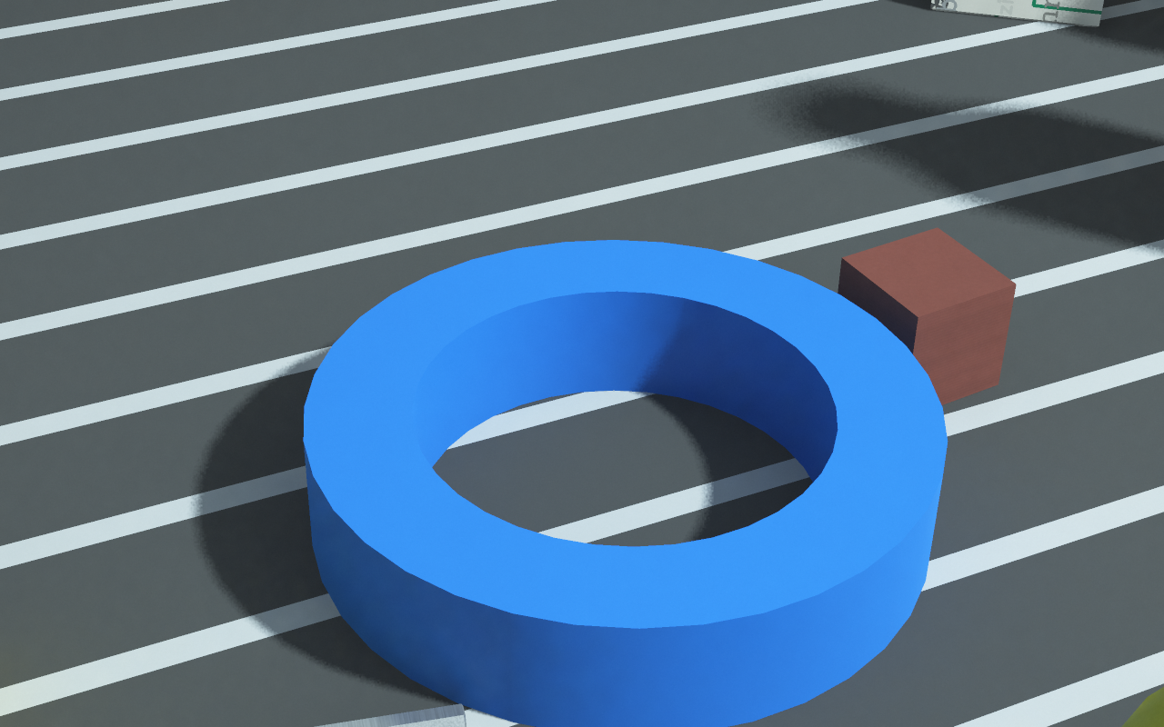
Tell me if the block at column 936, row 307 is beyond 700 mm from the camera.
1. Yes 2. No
2

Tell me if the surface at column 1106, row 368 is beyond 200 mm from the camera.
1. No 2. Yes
2

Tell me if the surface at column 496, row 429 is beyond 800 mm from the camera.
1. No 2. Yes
1

